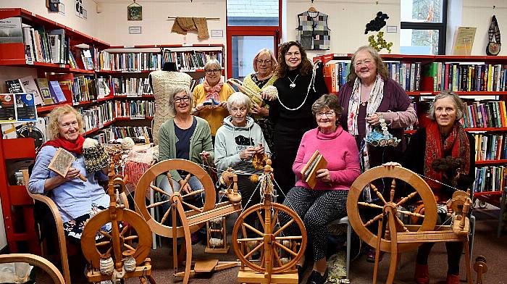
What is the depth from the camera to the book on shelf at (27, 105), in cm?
273.2
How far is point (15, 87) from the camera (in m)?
3.072
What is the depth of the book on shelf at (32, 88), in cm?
321.9
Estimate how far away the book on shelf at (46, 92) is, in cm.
341.2
